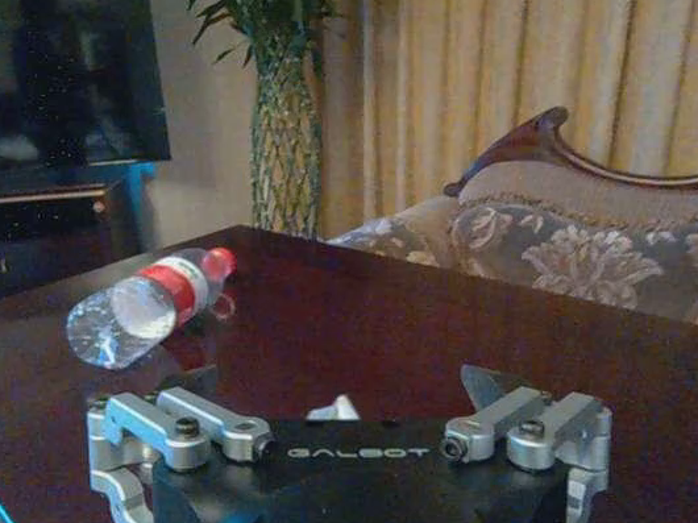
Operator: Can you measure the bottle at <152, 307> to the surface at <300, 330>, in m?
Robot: Approximately 0.134m
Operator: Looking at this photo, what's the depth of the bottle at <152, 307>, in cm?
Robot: Approximately 40.5cm
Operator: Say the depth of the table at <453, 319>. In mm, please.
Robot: Approximately 480mm
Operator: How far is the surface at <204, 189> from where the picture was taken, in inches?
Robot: Approximately 110.3in
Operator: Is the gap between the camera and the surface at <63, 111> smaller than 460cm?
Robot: Yep
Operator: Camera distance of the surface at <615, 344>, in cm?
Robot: Approximately 42.4cm
